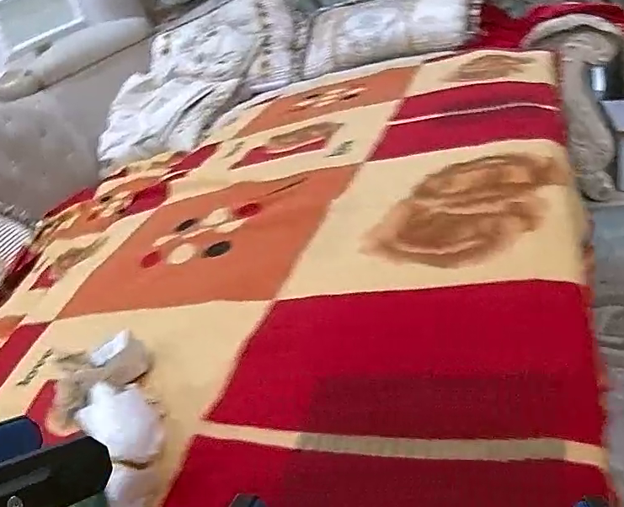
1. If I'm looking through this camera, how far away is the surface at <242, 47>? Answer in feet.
Around 6.3 feet
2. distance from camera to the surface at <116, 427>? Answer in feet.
Around 0.9 feet
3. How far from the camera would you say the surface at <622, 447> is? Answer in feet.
Around 2.2 feet
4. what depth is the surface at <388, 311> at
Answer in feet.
Around 1.1 feet
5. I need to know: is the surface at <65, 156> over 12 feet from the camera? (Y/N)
N
